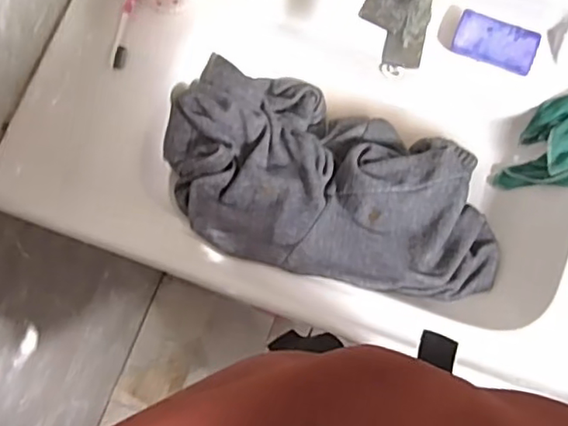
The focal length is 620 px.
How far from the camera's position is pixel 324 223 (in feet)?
2.41

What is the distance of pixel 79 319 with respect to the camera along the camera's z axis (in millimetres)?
1139

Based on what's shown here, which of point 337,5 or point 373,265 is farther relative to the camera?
point 337,5

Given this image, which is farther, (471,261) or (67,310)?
(67,310)

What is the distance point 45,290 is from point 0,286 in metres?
0.12

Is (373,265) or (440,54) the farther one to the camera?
(440,54)

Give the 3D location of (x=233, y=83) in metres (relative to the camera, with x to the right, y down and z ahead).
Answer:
(-0.064, -0.168, 0.803)

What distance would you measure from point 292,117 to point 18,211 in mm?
357

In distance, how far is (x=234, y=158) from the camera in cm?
77.7

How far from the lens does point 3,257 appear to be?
837 millimetres

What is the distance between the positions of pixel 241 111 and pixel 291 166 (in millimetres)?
95

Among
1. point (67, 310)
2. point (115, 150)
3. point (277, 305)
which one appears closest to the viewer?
point (277, 305)

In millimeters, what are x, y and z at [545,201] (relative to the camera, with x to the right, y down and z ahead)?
(329, -15, 752)

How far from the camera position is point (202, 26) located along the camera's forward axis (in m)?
0.83

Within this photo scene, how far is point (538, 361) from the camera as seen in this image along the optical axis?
66.5 cm

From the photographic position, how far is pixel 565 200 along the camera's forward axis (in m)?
0.73

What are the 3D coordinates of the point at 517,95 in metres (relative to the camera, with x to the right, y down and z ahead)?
(0.304, -0.153, 0.778)

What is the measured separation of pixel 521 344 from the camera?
67.4 cm

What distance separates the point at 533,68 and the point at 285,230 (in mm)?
377

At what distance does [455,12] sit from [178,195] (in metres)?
0.42

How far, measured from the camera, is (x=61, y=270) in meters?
1.00

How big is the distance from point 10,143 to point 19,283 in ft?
0.81

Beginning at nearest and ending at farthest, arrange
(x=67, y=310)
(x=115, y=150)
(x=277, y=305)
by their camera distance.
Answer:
(x=277, y=305), (x=115, y=150), (x=67, y=310)
